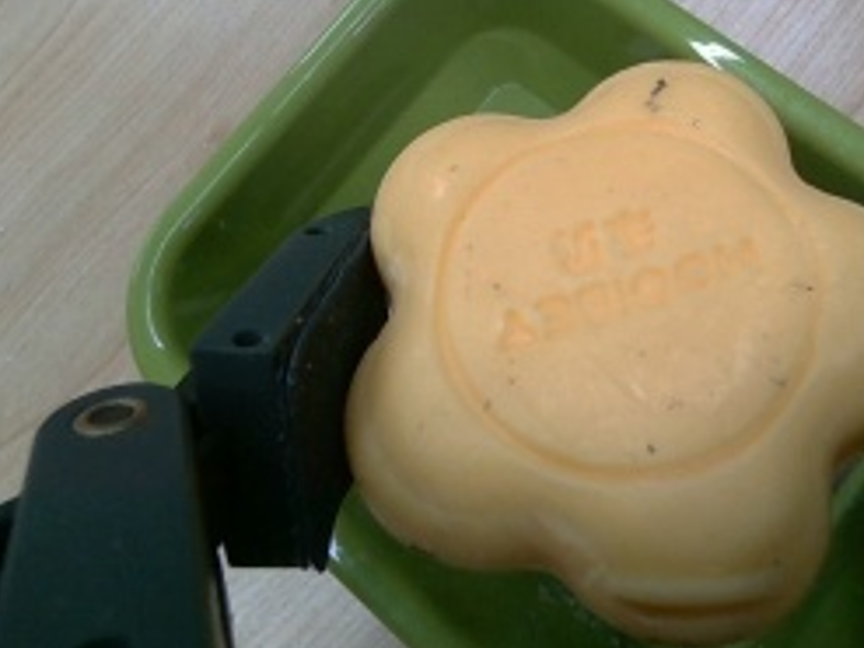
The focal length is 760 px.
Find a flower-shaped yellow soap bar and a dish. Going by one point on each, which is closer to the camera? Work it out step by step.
Flower-shaped yellow soap bar: at (659, 345), depth ≈ 5.6 cm
Dish: at (498, 15), depth ≈ 11.4 cm
Depths: 5.6 < 11.4
Closer to the camera: flower-shaped yellow soap bar
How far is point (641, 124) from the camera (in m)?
0.066
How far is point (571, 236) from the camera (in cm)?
6.0
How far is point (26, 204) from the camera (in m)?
0.155
